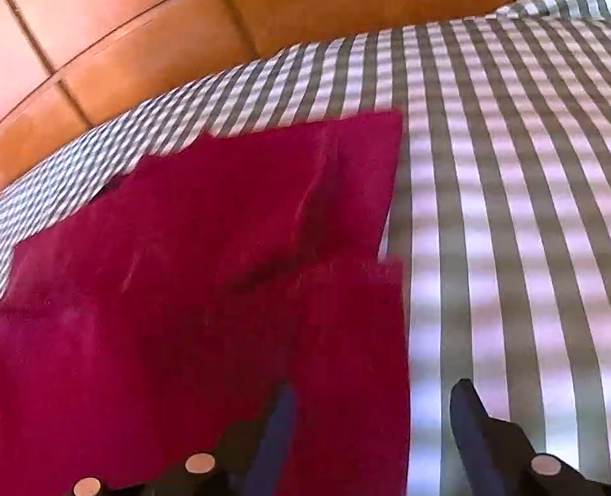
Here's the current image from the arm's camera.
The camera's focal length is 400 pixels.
Question: Which is the more distant of the point at (445, 401) and the green-and-white checked bedspread near (595, 222)?
Answer: green-and-white checked bedspread near (595, 222)

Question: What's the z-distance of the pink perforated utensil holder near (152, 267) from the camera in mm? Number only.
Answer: not in frame

Question: Estimate the distance between the camera and the crimson garment near (189, 312). Answer in mm. Number only.
Answer: 229

Question: Could you estimate how far the point at (391, 140) is from the camera in mm? Number only.
Answer: 282

